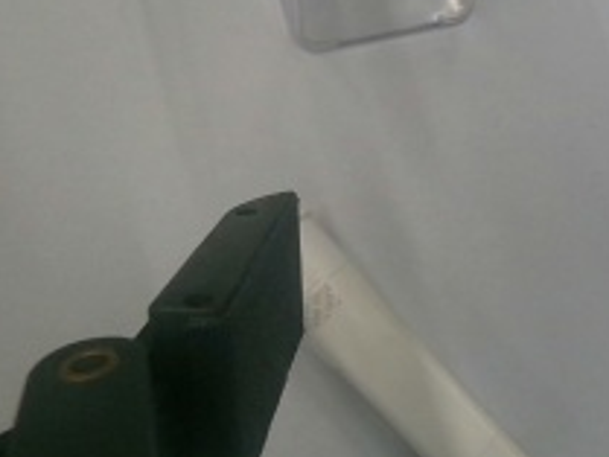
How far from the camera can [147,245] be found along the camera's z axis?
0.601 feet

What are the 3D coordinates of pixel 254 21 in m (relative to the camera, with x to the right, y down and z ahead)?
(-0.015, -0.064, 0.197)

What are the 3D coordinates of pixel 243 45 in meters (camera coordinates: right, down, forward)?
(-0.018, -0.056, 0.195)

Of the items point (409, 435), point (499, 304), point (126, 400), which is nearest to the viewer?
point (126, 400)

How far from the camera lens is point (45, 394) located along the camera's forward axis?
0.216ft

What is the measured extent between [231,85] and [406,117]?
0.053 meters

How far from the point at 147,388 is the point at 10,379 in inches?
5.01

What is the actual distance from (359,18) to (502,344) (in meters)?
0.108

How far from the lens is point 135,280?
0.594 ft

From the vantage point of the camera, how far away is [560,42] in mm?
198

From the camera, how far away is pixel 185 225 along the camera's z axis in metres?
0.184

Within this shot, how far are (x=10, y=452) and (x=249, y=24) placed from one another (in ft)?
0.527

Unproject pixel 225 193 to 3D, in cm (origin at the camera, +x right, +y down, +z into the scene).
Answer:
(-2.1, -1.0, 18.6)

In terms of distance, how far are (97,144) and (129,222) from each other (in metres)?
0.025

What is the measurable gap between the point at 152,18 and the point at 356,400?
0.417 feet

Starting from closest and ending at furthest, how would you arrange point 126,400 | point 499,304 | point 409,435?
1. point 126,400
2. point 409,435
3. point 499,304

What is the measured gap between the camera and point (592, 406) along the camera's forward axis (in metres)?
0.176

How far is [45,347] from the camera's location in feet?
0.584

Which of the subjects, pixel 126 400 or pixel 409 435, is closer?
pixel 126 400

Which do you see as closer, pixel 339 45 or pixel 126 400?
pixel 126 400

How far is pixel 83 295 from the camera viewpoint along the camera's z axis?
7.10 inches

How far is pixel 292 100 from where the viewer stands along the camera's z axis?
0.631 feet

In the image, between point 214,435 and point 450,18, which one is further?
point 450,18
